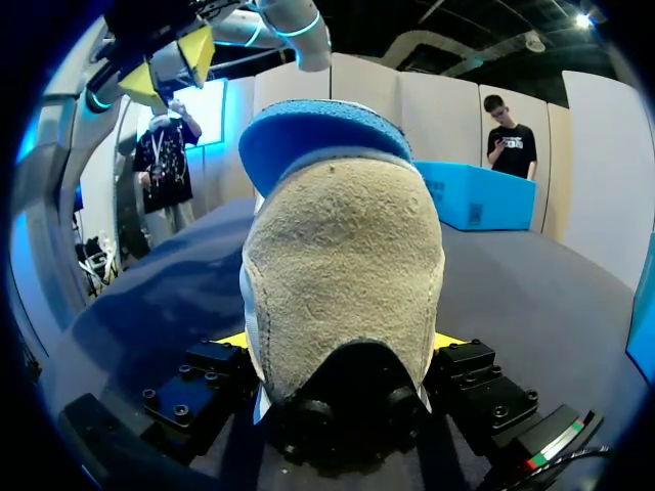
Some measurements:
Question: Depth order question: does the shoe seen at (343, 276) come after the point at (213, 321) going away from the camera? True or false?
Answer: false

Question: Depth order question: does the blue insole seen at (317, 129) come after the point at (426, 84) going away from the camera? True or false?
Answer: false

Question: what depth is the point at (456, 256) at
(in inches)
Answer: Close to 11in.

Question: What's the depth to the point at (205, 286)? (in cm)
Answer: It's about 21cm away.

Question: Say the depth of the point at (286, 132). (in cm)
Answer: The depth is 7cm.

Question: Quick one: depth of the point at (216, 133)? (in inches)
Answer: The point at (216, 133) sits about 57in away.

